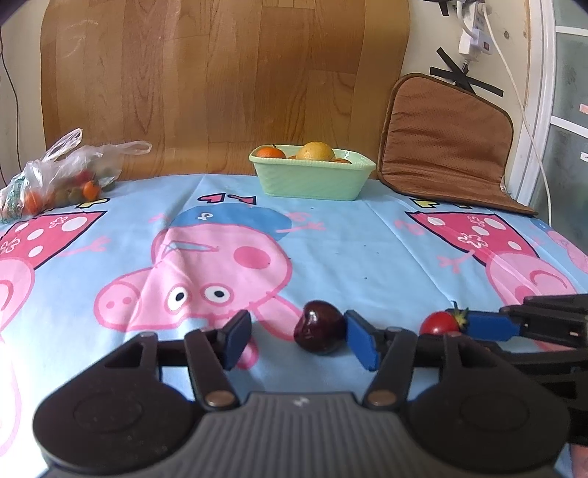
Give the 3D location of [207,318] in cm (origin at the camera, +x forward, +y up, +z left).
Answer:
(16.0, -4.1, 5.8)

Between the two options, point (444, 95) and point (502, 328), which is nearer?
point (502, 328)

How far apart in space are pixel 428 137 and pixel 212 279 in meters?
0.507

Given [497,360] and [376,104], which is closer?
[497,360]

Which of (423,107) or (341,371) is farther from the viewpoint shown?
(423,107)

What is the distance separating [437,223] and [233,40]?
0.435 m

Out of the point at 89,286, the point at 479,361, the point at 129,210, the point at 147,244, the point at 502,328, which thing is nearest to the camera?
the point at 479,361

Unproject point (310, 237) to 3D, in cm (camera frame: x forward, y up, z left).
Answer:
(26.5, 1.5, -1.0)

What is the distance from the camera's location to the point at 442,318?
14.4cm

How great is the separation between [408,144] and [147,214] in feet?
1.574

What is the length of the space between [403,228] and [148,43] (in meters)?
0.526

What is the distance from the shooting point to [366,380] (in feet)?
0.449

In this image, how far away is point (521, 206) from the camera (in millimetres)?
449

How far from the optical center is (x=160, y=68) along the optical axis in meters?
0.360

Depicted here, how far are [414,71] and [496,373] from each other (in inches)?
22.31

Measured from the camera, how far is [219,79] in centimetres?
39.2

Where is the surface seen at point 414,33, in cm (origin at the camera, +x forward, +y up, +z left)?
(37.5, 43.4, -22.4)

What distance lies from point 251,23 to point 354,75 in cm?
20.8

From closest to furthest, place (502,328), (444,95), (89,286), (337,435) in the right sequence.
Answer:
1. (337,435)
2. (502,328)
3. (89,286)
4. (444,95)

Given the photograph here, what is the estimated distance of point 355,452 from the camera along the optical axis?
0.041 meters

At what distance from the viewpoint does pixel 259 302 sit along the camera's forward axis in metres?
0.183

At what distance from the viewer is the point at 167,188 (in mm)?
367

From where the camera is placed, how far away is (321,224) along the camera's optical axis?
0.955ft
